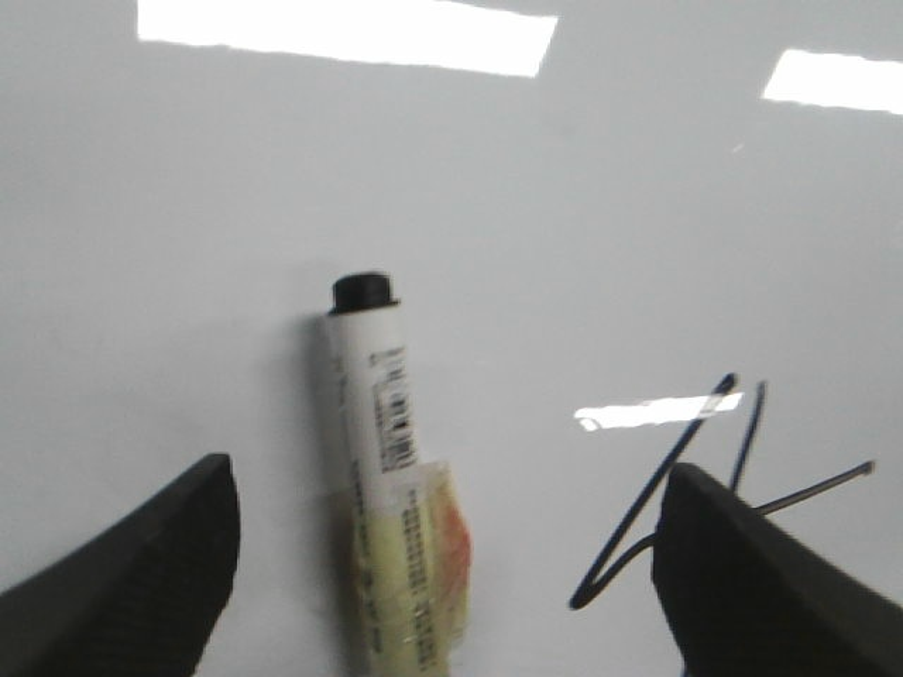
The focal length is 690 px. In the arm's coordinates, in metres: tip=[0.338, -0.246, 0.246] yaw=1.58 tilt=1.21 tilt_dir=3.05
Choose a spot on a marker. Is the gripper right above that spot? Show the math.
Marker: at (388, 467)
Where the gripper would land: (371, 646)
Gap right in the picture ≈ -0.006 m (measured in the arm's xy plane; from this camera angle, the point appears right of the landing spot)
Gap up in the picture ≈ 0.024 m
Picture right, in the arm's axes = (cos(yaw), sin(yaw)) = (cos(1.58), sin(1.58)) = (-0.009, 1.000)
Picture up, in the arm's axes = (-sin(yaw), cos(yaw)) = (-1.000, -0.009)
Move = gap right × picture right + gap up × picture up = -0.006 × (-0.009, 1.000) + 0.024 × (-1.000, -0.009) = (-0.024, -0.006) m
Target = tip + move = (0.338, -0.246) + (-0.024, -0.006) = (0.314, -0.252) m
Distance to move = √((-0.024)² + (-0.006)²) = 0.025 m
Lined up (within 0.02 m)? 0.025 ≥ 0.02, so no
